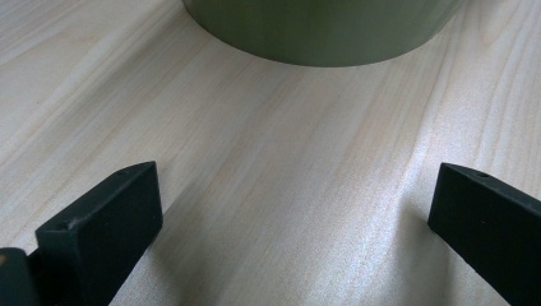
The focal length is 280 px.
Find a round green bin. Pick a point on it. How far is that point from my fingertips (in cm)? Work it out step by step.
Where the fingertips would meet: pixel (294, 171), depth ≈ 11.4 cm
Round green bin: pixel (323, 33), depth ≈ 10.9 cm
Forward = object depth - fingertip depth = 10.9 - 11.4 = -0.5 cm
Right of the fingertips ≈ 1.1 cm
Down from the fingertips ≈ -5.5 cm
Distance = √(forward² + right² + down²) = √((-0.5)² + 1.1² + (-5.5)²) = 5.6 cm
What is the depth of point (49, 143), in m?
0.11
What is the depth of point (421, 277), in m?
0.09
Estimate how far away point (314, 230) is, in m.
0.10
